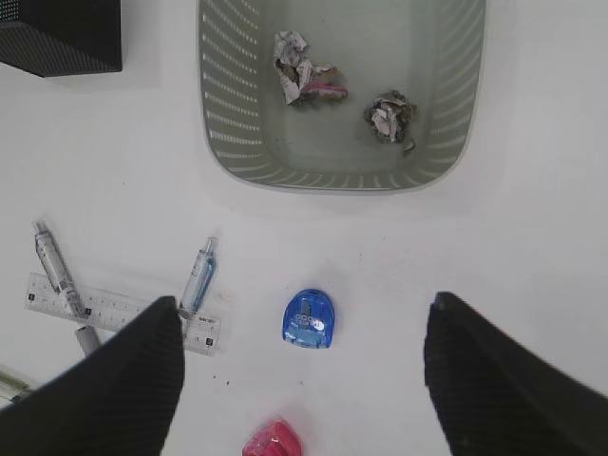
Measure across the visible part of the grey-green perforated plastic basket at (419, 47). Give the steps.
Actual size ≈ 15.3 cm
Edges: (201, 95), (475, 95)
Apparent size = 475 - 201 = 274 px
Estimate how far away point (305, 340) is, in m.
0.335
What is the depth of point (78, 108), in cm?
37.9
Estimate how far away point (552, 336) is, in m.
0.325
